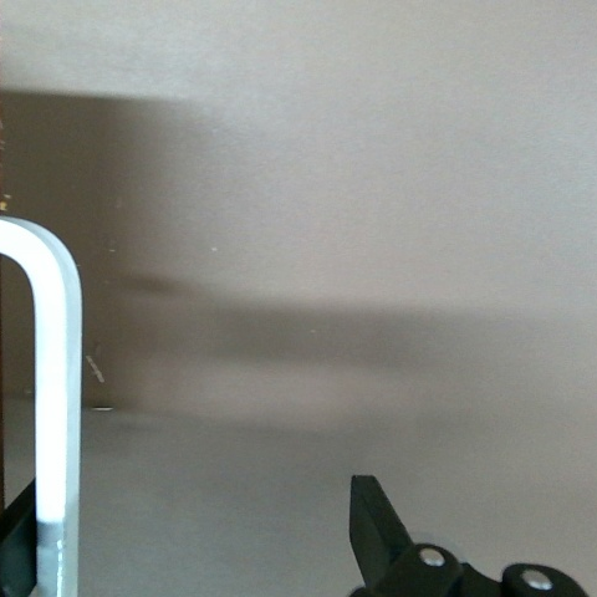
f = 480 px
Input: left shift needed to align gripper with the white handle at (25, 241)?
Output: Yes.
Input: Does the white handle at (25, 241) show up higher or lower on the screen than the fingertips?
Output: The white handle at (25, 241) is higher in the photo.
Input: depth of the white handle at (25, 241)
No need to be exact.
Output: 11 cm, roughly.
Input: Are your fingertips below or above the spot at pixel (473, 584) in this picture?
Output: The fingertips appear above the spot at pixel (473, 584) in the picture.
